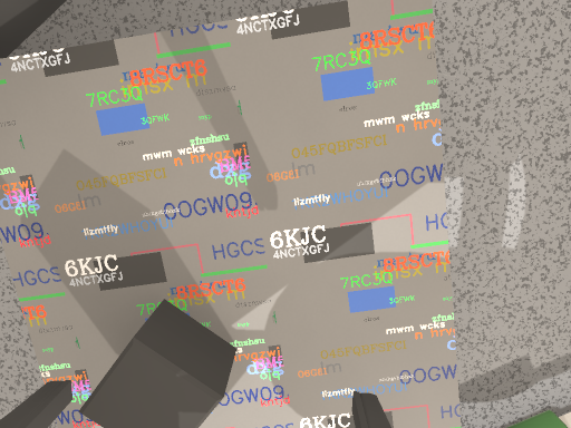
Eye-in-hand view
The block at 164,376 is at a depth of one hundred four millimetres.
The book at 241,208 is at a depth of one hundred twenty-three millimetres.
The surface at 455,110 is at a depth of one hundred thirty-three millimetres.
